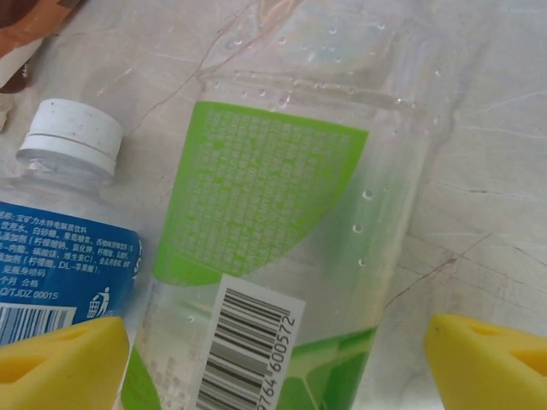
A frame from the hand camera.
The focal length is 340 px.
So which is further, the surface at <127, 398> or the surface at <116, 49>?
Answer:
The surface at <116, 49>.
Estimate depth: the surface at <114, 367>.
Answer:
86 millimeters.
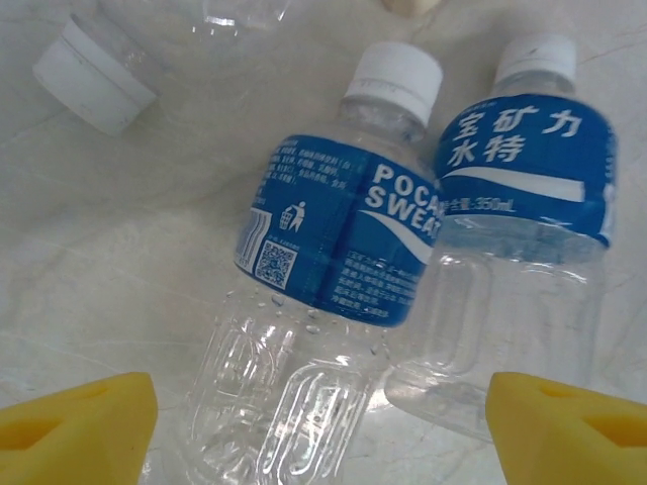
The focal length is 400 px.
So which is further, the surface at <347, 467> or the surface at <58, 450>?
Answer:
The surface at <347, 467>.
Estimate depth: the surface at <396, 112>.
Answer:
128 millimeters.
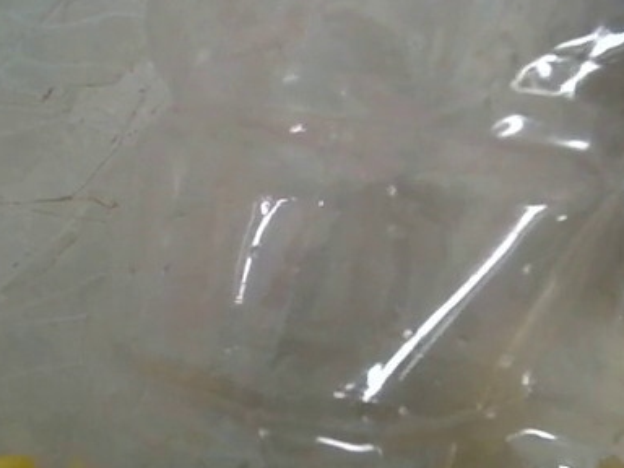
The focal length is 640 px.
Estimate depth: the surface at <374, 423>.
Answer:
105 millimeters.
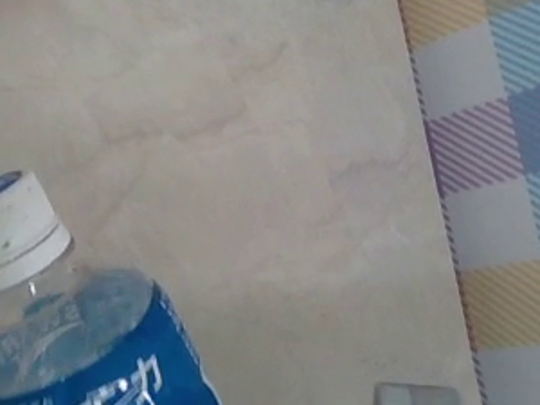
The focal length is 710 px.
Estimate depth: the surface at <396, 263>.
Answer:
691 millimeters.
